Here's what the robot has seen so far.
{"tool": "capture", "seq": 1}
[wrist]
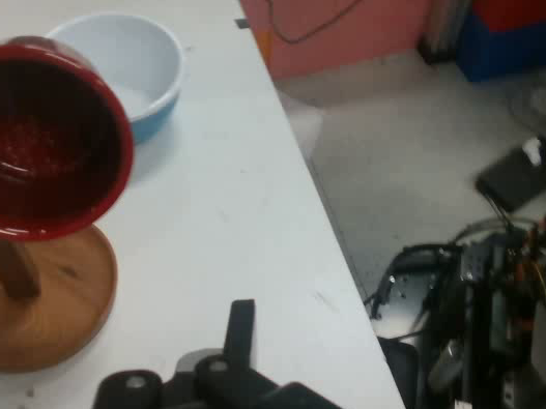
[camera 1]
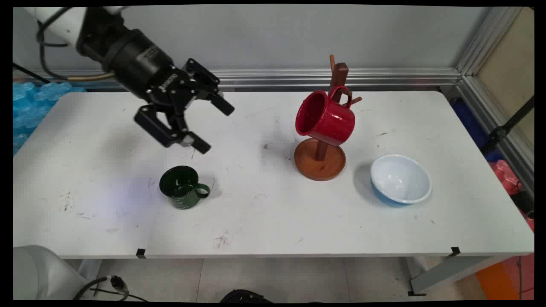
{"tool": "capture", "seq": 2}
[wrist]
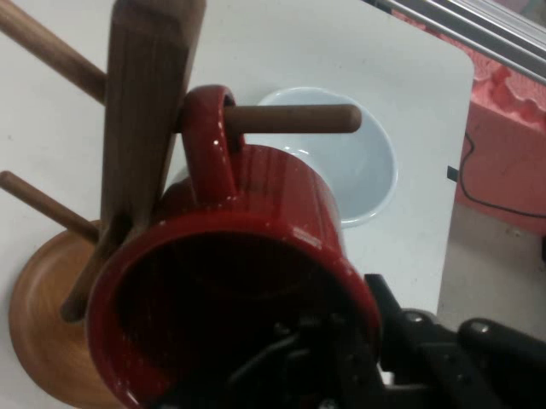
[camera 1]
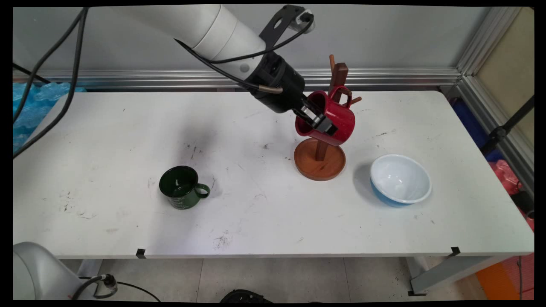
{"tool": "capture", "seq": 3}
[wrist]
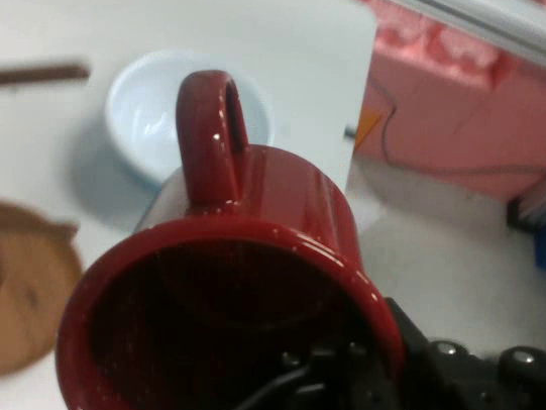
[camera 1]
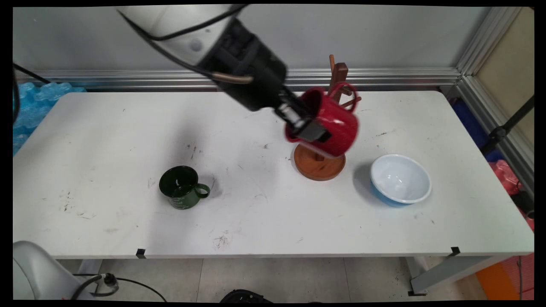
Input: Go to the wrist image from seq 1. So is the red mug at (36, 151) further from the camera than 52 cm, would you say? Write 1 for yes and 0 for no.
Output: 0
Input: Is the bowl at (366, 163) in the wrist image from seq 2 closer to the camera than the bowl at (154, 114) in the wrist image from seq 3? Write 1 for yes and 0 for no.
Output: 1
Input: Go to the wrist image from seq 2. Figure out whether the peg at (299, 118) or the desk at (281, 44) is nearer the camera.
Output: The peg.
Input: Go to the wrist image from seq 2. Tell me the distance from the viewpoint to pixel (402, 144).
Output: 56.0 cm.
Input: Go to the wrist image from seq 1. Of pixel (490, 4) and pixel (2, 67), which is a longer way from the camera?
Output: Pixel (490, 4).
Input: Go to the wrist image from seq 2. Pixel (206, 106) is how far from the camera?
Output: 16.2 cm.
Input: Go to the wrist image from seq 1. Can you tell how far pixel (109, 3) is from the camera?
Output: 71.9 cm.
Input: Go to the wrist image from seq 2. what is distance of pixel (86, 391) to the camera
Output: 35.8 cm.
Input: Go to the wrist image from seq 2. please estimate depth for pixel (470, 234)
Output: 125.2 cm.
